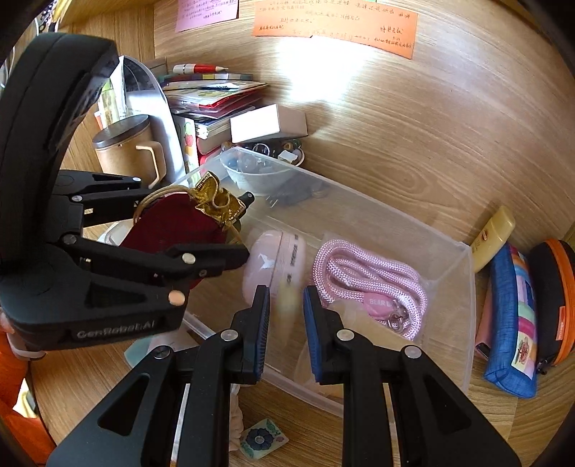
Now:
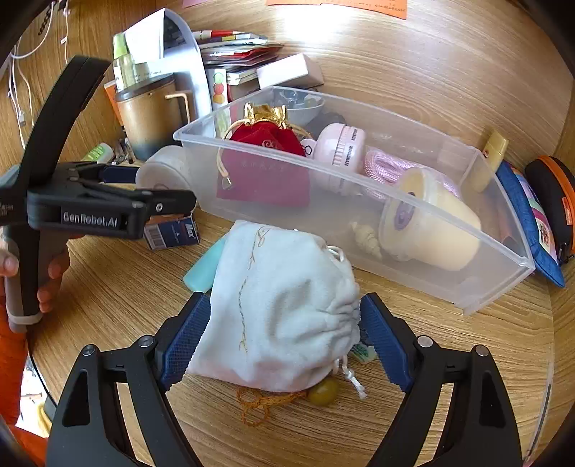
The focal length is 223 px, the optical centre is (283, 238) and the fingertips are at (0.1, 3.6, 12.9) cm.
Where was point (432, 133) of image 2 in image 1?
[412, 225]
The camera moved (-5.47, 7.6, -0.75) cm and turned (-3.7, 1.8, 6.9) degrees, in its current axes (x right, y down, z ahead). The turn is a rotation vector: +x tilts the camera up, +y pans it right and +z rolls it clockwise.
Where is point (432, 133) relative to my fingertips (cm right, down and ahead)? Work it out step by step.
Match in image 1: (412, 225)
Lens distortion: too large to triangulate
Depth by eye ≈ 17.8 cm
Right of the camera ≈ 15.9 cm
Down from the camera ≈ -11.2 cm
From the fingertips = (right, down, depth) − fingertips = (15.9, -11.2, 17.8) − (0.1, 3.6, 12.9) = (15.8, -14.8, 4.9) cm
Would closing now pinch that exact spot? no
